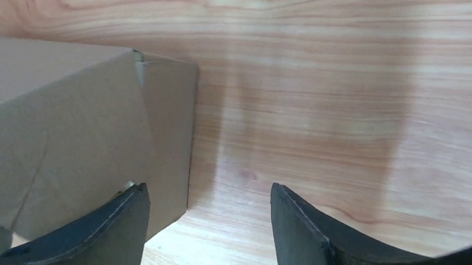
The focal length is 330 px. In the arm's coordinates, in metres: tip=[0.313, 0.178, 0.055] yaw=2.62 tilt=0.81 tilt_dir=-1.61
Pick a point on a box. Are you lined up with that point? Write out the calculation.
Box: at (36, 122)
Going straight down, the gripper lands at: (231, 173)
Offset right in the picture ~ -0.028 m
Offset up in the picture ~ 0.036 m
Picture right, in the arm's axes = (cos(yaw), sin(yaw)) = (cos(2.62), sin(2.62)) = (-0.867, 0.498)
Picture up, in the arm's axes = (-sin(yaw), cos(yaw)) = (-0.498, -0.867)
Move = offset right * picture right + offset up * picture up = -0.028 * (-0.867, 0.498) + 0.036 * (-0.498, -0.867) = (0.006, -0.045) m
Target = tip + move = (0.313, 0.178) + (0.006, -0.045) = (0.319, 0.133) m
Length of the move = sqrt(0.006**2 + (-0.045)**2) = 0.045 m
Lined up (within 0.02 m)? 0.045 >= 0.02, so no
